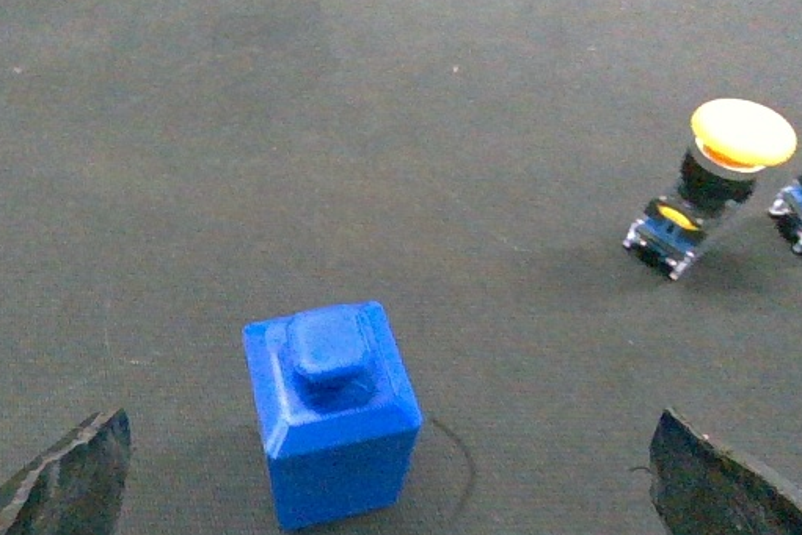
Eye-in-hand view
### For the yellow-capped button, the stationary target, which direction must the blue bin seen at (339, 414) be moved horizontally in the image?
right

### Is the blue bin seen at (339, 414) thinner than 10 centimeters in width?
yes

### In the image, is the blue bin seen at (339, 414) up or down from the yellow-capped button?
down

